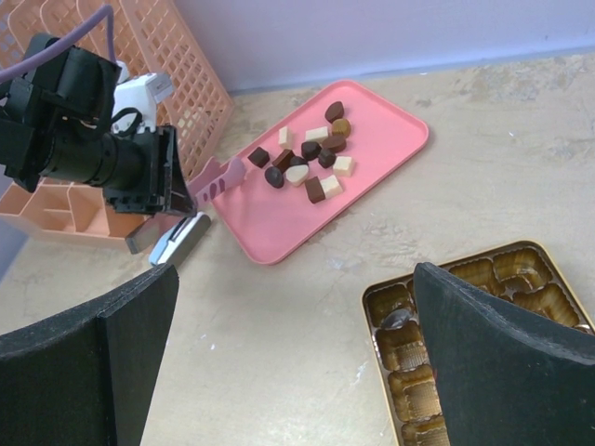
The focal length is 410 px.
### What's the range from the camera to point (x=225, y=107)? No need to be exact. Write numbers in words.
Seventy-four centimetres.

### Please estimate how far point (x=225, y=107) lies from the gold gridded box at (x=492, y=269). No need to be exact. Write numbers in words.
Fifty-four centimetres.

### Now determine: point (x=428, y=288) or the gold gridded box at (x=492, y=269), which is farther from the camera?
The gold gridded box at (x=492, y=269).

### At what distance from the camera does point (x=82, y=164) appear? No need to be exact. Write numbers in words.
Thirty-seven centimetres.

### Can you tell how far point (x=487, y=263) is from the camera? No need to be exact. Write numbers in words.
Thirty-nine centimetres.

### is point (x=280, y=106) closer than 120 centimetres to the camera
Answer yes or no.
Yes.

